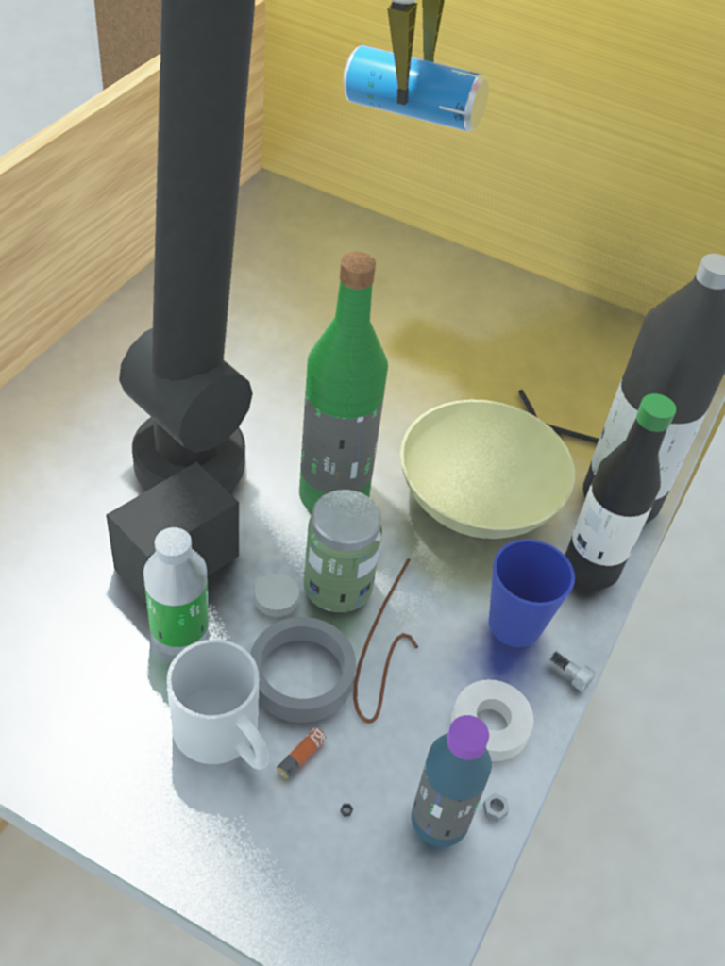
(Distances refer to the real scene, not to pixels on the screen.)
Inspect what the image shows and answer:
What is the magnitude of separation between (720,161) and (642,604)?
1.083 meters

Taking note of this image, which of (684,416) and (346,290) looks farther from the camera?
(684,416)

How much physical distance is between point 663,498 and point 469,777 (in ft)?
1.469

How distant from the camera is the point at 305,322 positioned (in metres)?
1.300

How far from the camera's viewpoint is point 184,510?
0.976 metres

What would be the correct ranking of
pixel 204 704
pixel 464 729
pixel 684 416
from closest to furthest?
pixel 464 729 → pixel 204 704 → pixel 684 416

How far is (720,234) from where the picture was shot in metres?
1.246

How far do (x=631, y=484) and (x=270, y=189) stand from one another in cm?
77.0

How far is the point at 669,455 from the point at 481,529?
20.3cm

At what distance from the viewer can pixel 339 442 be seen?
1.008m

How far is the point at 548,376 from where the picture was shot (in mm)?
1273

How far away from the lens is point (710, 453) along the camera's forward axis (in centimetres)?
237.5

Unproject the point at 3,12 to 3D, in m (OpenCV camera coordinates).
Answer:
(-1.178, -1.543, 3.446)

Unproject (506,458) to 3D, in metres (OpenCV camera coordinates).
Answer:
(0.159, -0.028, 1.158)

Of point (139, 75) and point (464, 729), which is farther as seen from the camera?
point (139, 75)

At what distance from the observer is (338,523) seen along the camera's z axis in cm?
94.9

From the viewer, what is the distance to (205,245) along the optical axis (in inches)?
35.15

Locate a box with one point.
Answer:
(177, 508)
